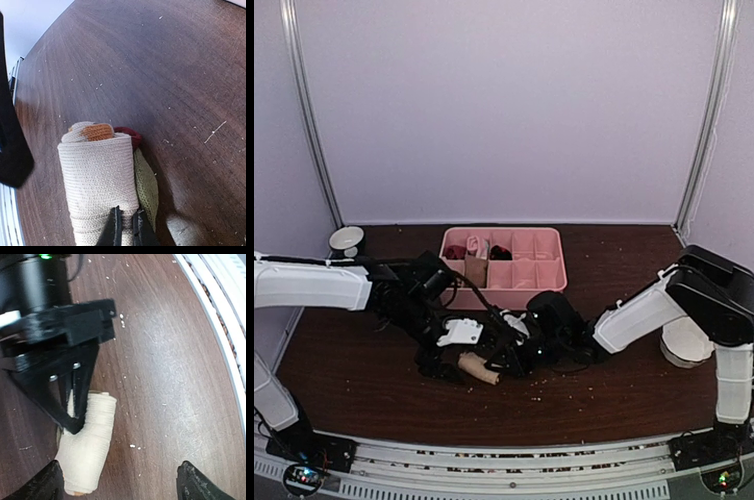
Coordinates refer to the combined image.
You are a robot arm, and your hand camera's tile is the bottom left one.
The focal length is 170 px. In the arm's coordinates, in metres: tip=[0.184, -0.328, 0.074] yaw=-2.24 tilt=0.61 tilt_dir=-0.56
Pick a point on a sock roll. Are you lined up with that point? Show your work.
Sock roll: at (87, 452)
Spot straight below the gripper: (125, 448)
Error right in the picture: about -0.029 m
Error up in the picture: about 0.003 m
Picture right, in the arm's axes = (cos(yaw), sin(yaw)) = (cos(-2.24), sin(-2.24)) = (-0.620, -0.784)
Picture up, in the arm's axes = (-sin(yaw), cos(yaw)) = (0.784, -0.620)
Move = error right * picture right + error up * picture up = -0.029 * (-0.620, -0.784) + 0.003 * (0.784, -0.620) = (0.020, 0.021) m
Goal = tip + move = (0.184, -0.328) + (0.020, 0.021) = (0.204, -0.307) m
Distance to move = sqrt(0.020^2 + 0.021^2) = 0.029 m
Lined up (within 0.02 m)? 0.029 >= 0.02, so no
